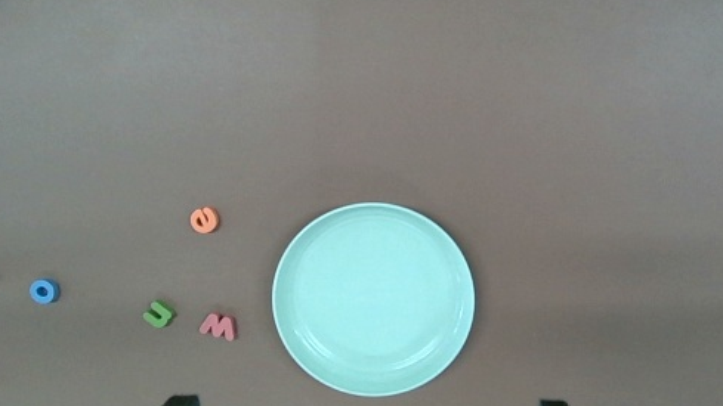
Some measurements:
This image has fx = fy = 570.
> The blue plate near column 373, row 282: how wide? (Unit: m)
0.20 m
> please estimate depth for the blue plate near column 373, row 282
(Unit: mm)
580 mm
